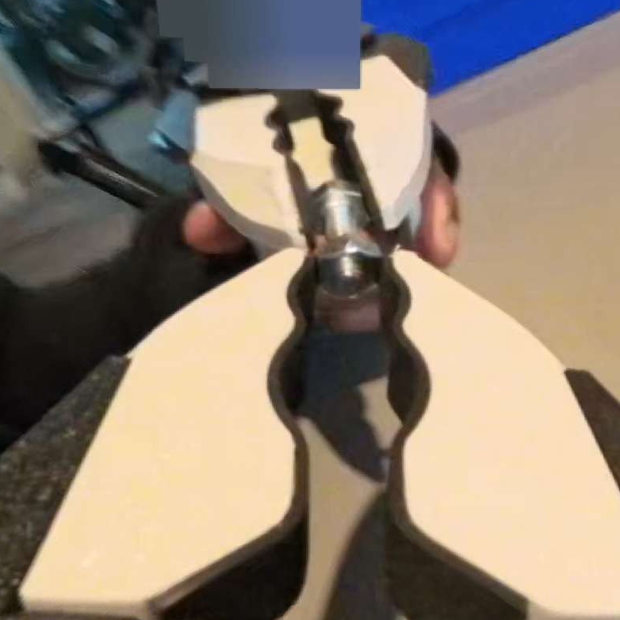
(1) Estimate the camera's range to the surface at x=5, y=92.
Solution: 386.5 centimetres or so.
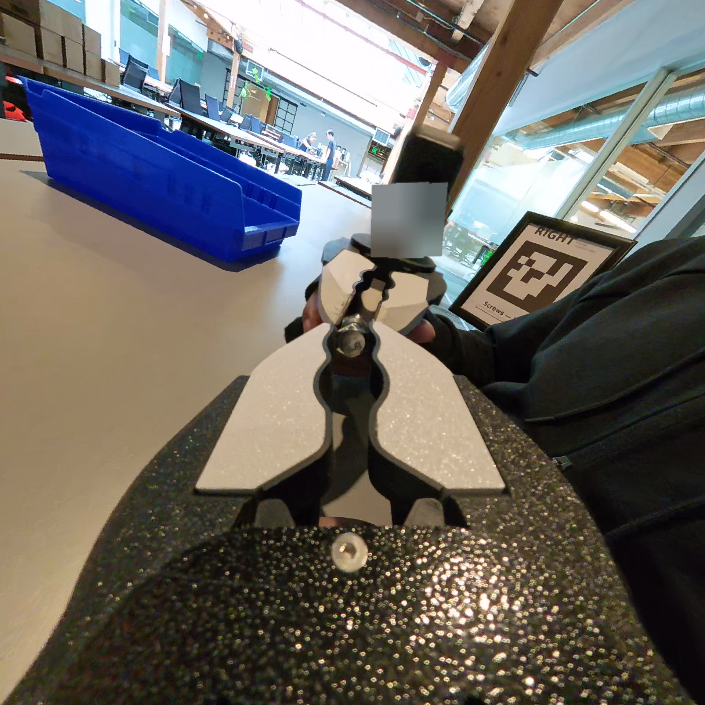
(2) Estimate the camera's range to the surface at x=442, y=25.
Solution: 443.9 centimetres or so.
